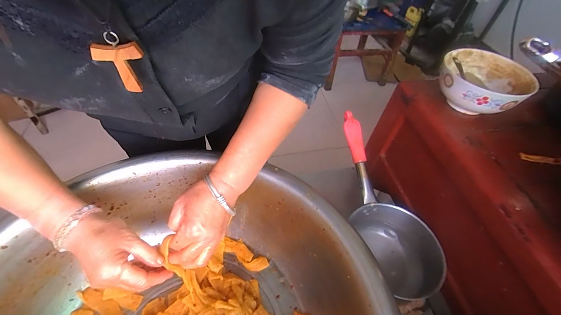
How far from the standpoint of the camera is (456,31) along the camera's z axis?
174.4cm

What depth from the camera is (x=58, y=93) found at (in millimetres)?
220

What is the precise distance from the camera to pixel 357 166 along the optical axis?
0.509 meters

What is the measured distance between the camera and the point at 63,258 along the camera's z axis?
404mm

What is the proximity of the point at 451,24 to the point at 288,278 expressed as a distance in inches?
85.29

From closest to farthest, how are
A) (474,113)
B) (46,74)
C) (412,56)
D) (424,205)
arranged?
(46,74) → (474,113) → (424,205) → (412,56)

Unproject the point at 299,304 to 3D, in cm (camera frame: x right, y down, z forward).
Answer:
(3.3, 25.2, 43.9)

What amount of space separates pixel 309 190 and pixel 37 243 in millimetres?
401

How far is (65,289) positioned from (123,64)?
0.431m

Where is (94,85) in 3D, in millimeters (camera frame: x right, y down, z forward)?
(-161, -63, 222)

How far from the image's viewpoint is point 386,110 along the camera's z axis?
55.2 centimetres

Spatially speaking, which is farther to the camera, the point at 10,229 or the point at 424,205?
the point at 424,205

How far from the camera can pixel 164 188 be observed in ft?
1.493

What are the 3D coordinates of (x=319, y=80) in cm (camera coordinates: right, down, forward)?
(5.4, -10.6, 35.4)

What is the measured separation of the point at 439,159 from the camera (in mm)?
420

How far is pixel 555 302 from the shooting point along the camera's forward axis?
275 mm

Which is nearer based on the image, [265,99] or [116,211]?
[265,99]

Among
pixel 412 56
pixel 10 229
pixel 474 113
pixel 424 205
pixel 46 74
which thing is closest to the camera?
pixel 46 74

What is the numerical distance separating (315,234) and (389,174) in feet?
0.852

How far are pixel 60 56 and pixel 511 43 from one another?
2183 millimetres

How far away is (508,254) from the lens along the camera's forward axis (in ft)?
1.063

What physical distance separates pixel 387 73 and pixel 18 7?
82.57 inches
